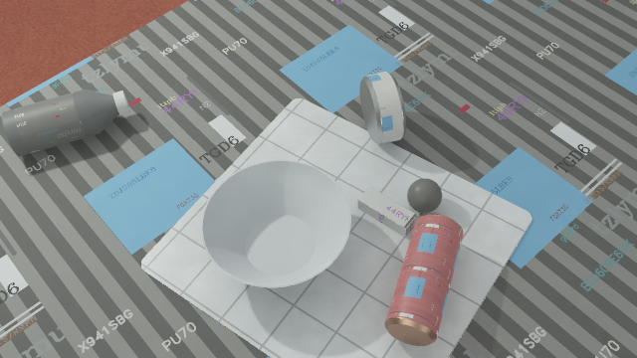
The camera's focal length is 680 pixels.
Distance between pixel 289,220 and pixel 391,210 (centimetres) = 11.8 centimeters
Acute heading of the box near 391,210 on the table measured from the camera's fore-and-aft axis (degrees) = 48°
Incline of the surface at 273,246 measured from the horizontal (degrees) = 0°
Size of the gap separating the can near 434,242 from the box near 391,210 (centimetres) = 0.7 centimeters
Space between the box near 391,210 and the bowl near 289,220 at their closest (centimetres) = 3.9 centimeters
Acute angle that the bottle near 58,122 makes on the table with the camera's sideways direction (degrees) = 20°
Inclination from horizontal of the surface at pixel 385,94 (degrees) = 20°
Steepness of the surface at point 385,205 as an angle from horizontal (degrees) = 0°
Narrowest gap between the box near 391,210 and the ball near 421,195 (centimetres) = 0.6 centimeters
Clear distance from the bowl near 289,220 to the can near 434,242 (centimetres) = 6.5 centimeters
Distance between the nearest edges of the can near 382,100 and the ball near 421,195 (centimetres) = 6.1 centimeters
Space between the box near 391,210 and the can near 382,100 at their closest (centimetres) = 5.9 centimeters
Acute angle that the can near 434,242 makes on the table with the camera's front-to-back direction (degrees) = 22°
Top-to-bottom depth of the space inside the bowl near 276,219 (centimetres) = 5.2 centimeters
